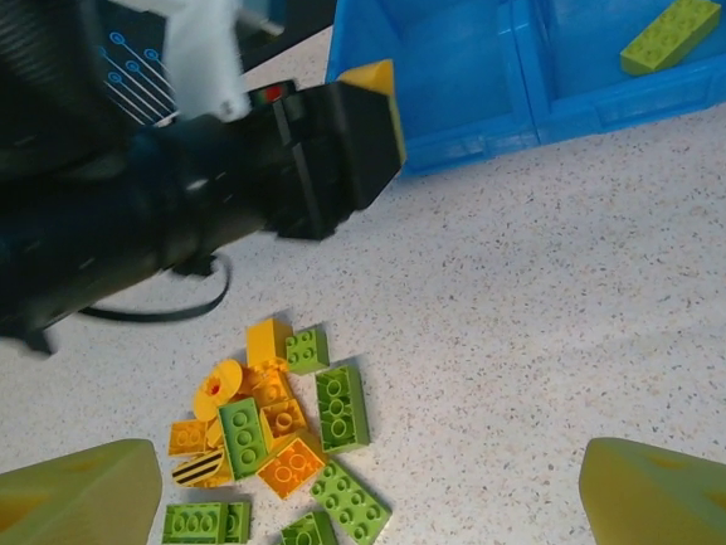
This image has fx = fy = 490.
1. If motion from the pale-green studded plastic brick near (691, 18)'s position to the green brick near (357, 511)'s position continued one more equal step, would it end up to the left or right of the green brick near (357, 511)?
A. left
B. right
A
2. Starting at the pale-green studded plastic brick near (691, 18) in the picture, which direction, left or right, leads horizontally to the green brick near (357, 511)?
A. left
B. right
A
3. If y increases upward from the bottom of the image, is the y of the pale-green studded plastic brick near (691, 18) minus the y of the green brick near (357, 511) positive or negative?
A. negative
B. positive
B
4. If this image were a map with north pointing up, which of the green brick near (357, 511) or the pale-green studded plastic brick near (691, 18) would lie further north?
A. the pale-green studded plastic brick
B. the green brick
A
